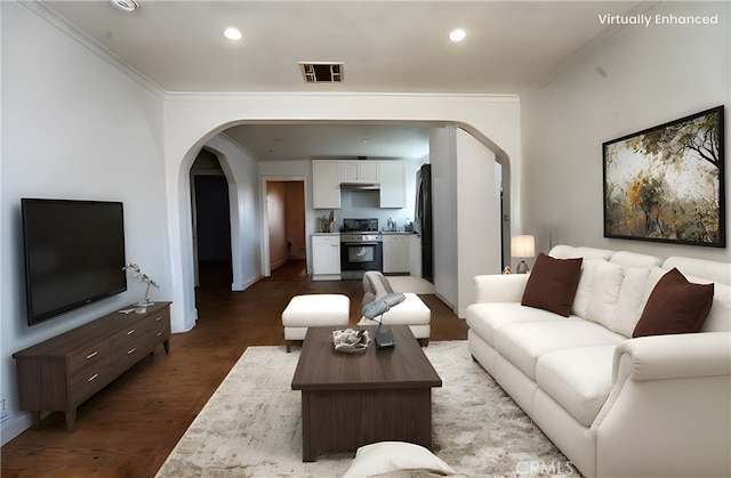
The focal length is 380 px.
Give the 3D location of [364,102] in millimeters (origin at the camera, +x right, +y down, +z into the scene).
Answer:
(-6, -1467, 4066)

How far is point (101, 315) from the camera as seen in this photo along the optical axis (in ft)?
9.59

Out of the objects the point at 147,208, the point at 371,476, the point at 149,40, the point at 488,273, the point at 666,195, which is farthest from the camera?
the point at 488,273

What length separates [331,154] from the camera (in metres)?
7.86

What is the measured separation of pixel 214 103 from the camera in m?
4.02

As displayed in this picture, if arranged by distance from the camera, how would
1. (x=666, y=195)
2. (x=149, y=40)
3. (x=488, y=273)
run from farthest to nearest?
(x=488, y=273) > (x=149, y=40) > (x=666, y=195)

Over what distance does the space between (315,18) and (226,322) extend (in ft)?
11.2

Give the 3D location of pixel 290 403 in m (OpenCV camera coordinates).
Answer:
(-0.49, 1.07, 2.48)

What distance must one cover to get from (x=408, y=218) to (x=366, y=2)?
6.31m

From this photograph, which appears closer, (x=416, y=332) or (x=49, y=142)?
(x=49, y=142)

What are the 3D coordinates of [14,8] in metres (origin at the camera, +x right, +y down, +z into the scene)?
(-2.03, -1.33, 2.20)

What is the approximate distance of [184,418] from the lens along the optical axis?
233 cm

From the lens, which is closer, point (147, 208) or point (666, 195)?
point (666, 195)

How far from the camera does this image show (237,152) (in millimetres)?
6723

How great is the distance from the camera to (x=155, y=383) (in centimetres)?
282

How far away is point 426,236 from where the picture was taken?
614cm

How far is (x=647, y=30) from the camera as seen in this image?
8.04 feet

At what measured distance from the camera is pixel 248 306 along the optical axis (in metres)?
5.35

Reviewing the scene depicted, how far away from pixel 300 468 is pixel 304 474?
0.16 ft

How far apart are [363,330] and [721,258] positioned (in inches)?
79.7

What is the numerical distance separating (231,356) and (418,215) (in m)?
4.12

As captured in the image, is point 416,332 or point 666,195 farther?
point 416,332

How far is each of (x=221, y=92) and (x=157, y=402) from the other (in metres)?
3.00
